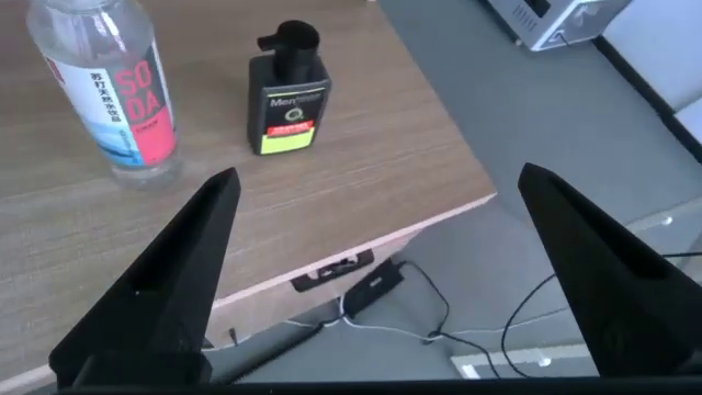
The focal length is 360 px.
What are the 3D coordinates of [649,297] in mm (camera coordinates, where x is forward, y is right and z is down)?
(72, 62, 21)

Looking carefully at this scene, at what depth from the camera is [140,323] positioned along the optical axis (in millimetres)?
69

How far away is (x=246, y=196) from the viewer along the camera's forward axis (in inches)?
13.59

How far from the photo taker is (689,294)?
7.2cm

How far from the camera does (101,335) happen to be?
6.6 cm

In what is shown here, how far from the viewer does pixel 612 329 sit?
8.0 cm

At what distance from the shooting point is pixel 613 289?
0.079 meters

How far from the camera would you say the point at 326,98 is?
317mm

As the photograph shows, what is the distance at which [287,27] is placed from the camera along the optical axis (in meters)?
0.266

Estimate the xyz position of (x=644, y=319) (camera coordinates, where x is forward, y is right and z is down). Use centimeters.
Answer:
(7.1, 5.9, 2.5)

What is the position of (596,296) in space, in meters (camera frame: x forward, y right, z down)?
(0.085, 0.059, 0.024)

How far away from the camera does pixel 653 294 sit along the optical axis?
7.3cm
